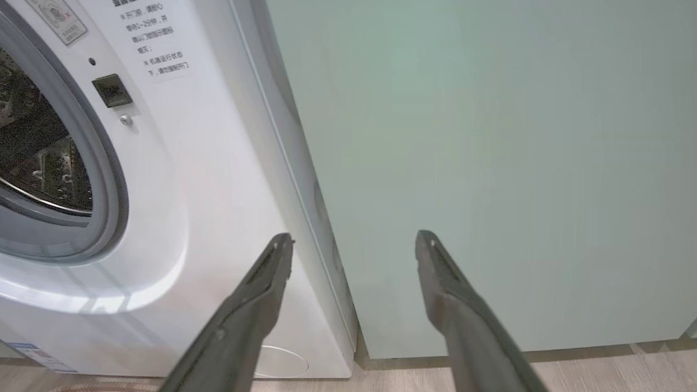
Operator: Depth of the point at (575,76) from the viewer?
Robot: ~0.19 meters
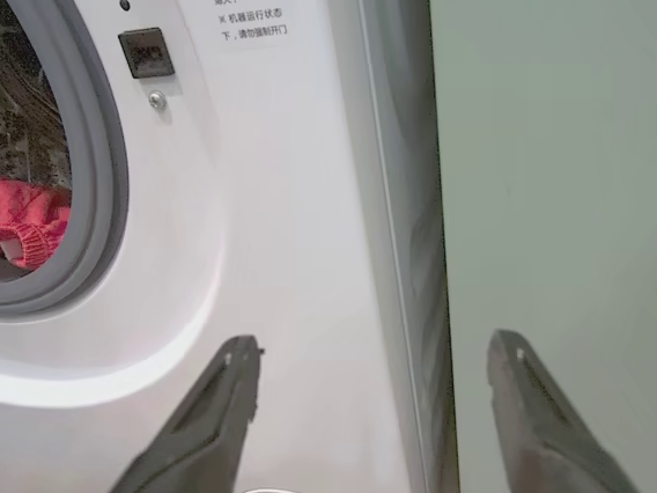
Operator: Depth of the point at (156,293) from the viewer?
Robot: ~0.38 meters
